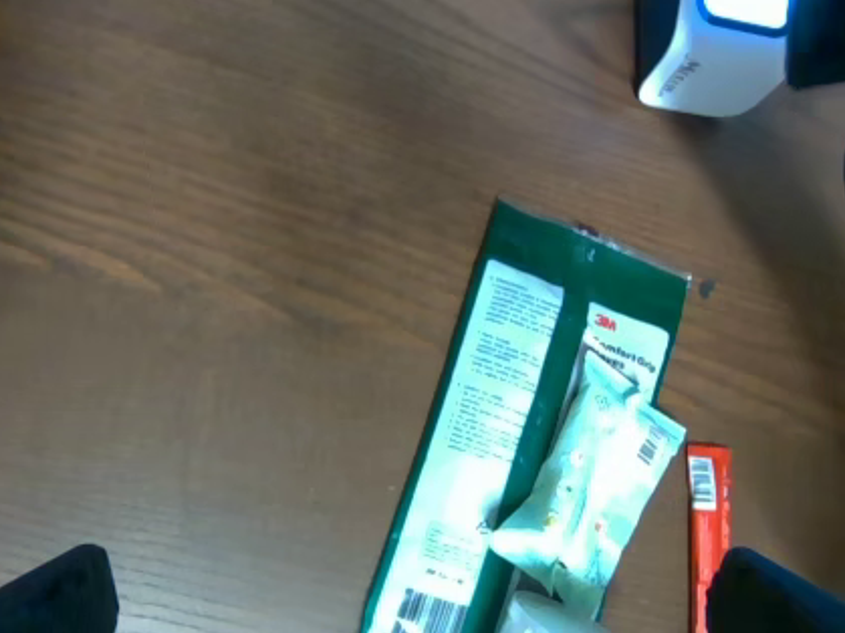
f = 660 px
For the packet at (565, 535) to get to the barcode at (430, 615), it must be dragged across the image to the left.
The vertical direction in the image that takes the gripper toward the barcode is down.
